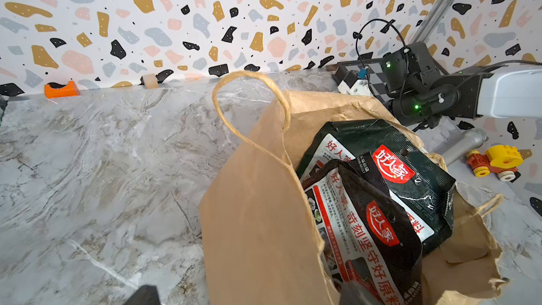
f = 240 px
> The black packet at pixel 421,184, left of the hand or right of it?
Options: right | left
right
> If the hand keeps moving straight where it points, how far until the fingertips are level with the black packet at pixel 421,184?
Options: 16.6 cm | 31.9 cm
16.6 cm
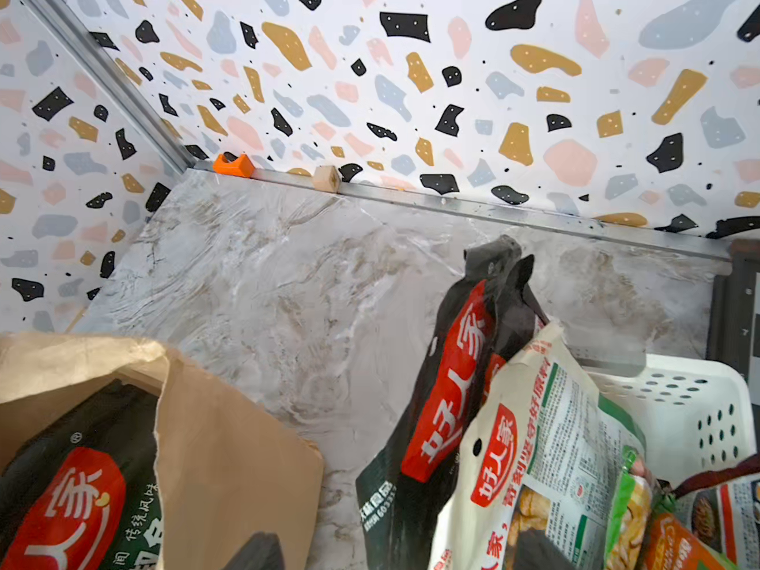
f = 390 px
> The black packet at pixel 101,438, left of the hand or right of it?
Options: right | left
left
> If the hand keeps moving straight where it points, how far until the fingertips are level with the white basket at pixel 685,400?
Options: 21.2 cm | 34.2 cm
21.2 cm
